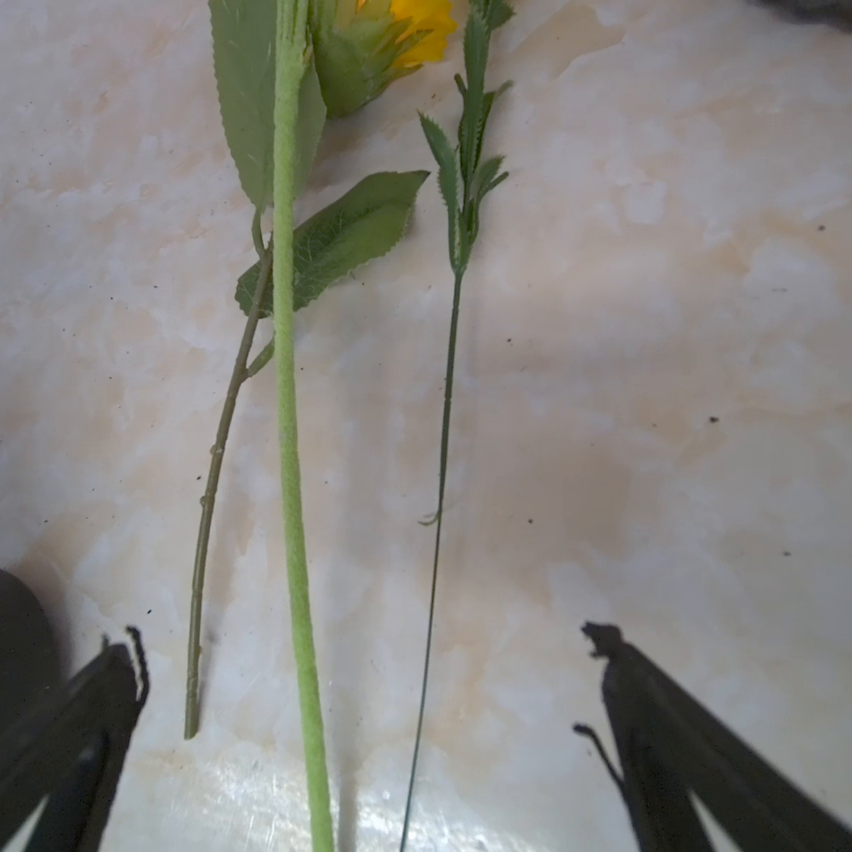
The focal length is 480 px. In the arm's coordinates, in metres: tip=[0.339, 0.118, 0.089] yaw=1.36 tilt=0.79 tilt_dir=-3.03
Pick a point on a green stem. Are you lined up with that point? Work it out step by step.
Green stem: pixel (291, 40)
Spot straight below the gripper: (438, 625)
Error right in the picture ≈ -0.034 m
Error up in the picture ≈ 0.184 m
Picture right, in the arm's axes = (cos(yaw), sin(yaw)) = (cos(1.36), sin(1.36)) = (0.209, 0.978)
Picture up, in the arm's axes = (-sin(yaw), cos(yaw)) = (-0.978, 0.209)
Move = error right * picture right + error up * picture up = -0.034 * (0.209, 0.978) + 0.184 * (-0.978, 0.209) = (-0.187, 0.005) m
Goal = tip + move = (0.339, 0.118) + (-0.187, 0.005) = (0.152, 0.123) m
Distance to move = sqrt((-0.187)^2 + 0.005^2) = 0.187 m
Lined up (within 0.02 m)? 0.187 >= 0.02, so no
